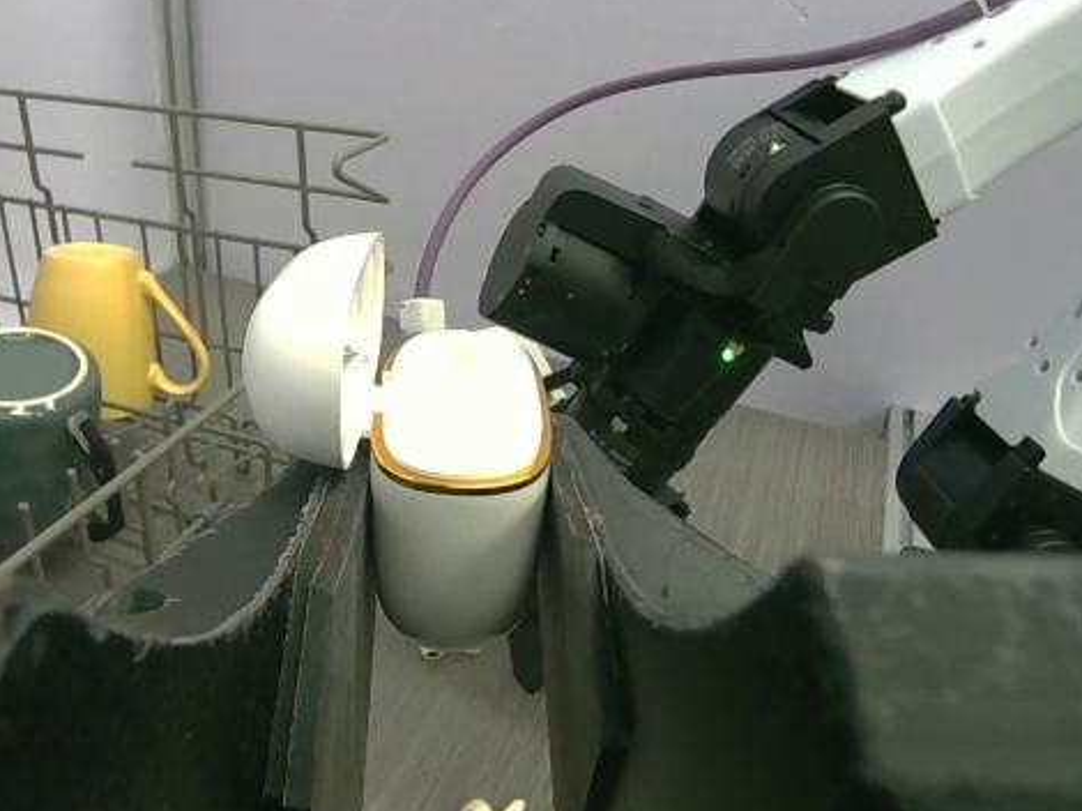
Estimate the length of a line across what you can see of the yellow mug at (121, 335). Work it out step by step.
Real size ≈ 11.8 cm
Opposite edges: (50, 249), (170, 394)
Size in the image = √((170 − 50)² + (394 − 249)²) = 188 px
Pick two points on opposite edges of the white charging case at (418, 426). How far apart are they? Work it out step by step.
Real size ≈ 5.1 cm
Opposite edges: (302, 252), (528, 589)
Size in the image = √((528 − 302)² + (589 − 252)²) = 406 px
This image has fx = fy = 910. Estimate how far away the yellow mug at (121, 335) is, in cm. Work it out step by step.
Depth = focal length × real size ÷ size in the image = 910 × 11.8 ÷ 188 = 57.1 cm
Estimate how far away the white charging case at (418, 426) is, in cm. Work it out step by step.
Depth = focal length × real size ÷ size in the image = 910 × 5.1 ÷ 406 = 11.4 cm
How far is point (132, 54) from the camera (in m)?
0.869
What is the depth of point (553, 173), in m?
0.366
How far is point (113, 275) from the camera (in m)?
0.561
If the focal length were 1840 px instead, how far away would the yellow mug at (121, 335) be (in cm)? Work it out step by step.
Depth = focal length × real size ÷ size in the image = 1840 × 11.8 ÷ 188 = 115.5 cm
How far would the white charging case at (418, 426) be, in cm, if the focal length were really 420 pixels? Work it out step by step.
Depth = focal length × real size ÷ size in the image = 420 × 5.1 ÷ 406 = 5.3 cm
